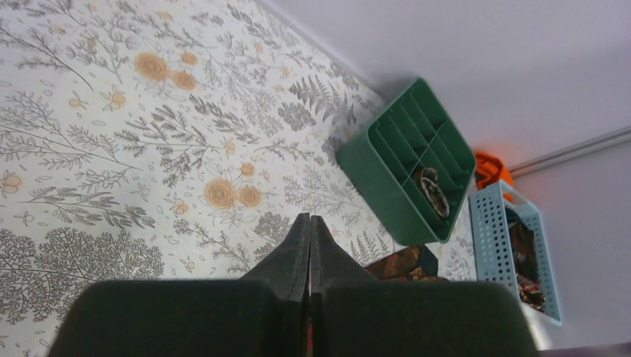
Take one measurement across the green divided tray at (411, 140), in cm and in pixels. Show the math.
Real span ~ 23.4 cm
Edge pixels: (377, 116), (454, 220)
Span in pixels = sqrt((454 - 377)**2 + (220 - 116)**2) = 129 px
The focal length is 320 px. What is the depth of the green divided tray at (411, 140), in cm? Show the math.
Distance from the camera = focal length * real span / span in pixels = 320 * 23.4 / 129 = 58.0 cm
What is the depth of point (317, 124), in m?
0.553
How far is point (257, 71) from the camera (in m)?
0.509
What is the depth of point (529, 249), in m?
0.785
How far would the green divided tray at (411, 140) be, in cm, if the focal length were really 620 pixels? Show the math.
Distance from the camera = focal length * real span / span in pixels = 620 * 23.4 / 129 = 112.5 cm
